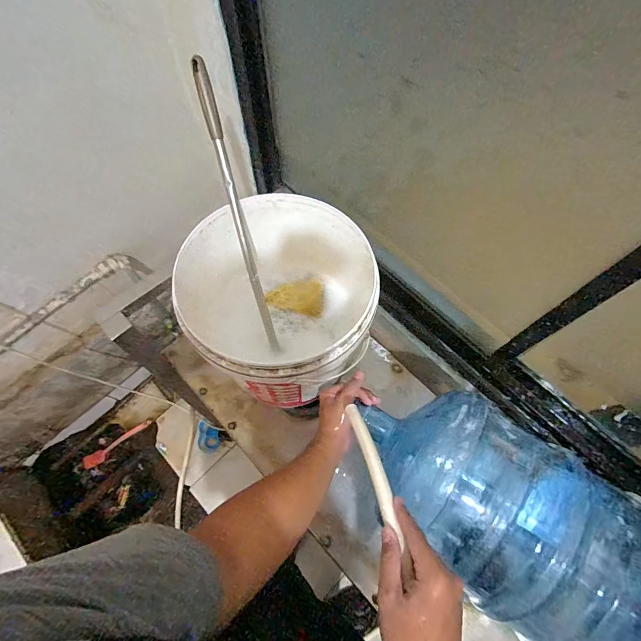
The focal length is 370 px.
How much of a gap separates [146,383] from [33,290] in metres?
0.60

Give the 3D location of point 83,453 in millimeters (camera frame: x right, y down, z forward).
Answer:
(-878, 491, 1358)

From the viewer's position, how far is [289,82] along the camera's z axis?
66.2 cm

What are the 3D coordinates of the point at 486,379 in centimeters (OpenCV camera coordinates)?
(35.4, 12.6, 78.2)

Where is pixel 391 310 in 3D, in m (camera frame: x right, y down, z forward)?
(0.169, -0.024, 0.878)

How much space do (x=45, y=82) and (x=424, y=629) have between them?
1047mm

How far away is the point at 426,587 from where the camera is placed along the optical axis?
0.34m

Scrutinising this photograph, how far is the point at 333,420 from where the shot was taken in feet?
1.90

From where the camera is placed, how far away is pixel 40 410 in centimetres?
117.6

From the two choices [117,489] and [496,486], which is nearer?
[496,486]

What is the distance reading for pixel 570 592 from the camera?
42.7cm

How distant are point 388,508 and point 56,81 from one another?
970 mm

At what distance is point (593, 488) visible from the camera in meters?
0.48

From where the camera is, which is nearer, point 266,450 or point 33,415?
point 266,450

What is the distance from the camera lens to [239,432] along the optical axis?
0.75 meters

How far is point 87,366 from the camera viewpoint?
3.737ft

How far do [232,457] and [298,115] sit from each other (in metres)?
1.16

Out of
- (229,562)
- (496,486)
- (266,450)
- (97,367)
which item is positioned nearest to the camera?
(229,562)

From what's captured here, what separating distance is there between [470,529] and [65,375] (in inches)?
49.32

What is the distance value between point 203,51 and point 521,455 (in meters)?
1.09

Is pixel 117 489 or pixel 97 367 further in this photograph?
pixel 117 489

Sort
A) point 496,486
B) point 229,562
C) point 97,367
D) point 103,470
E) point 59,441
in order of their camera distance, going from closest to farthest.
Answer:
point 229,562 → point 496,486 → point 97,367 → point 59,441 → point 103,470

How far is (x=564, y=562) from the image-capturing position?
0.43 metres
